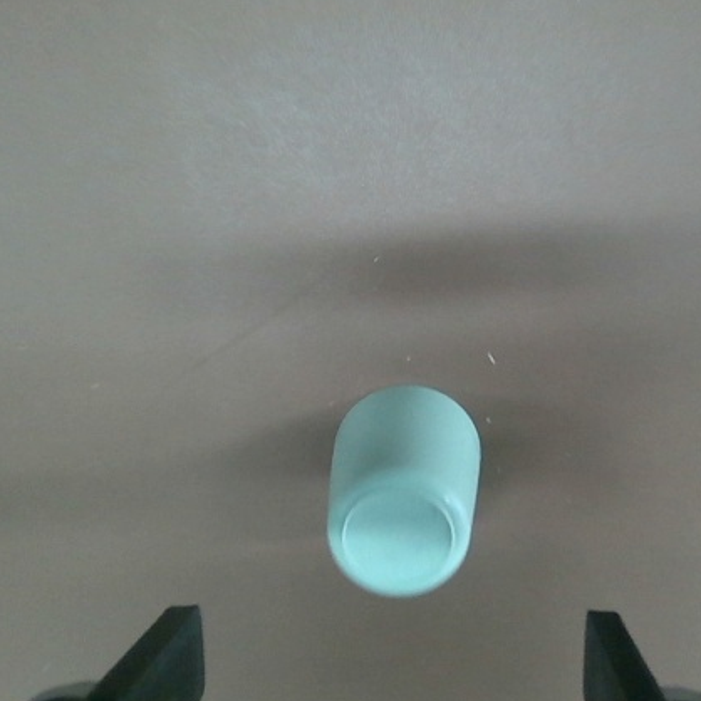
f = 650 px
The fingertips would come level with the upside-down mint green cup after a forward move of 9.0 cm.
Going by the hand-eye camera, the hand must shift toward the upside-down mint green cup up.
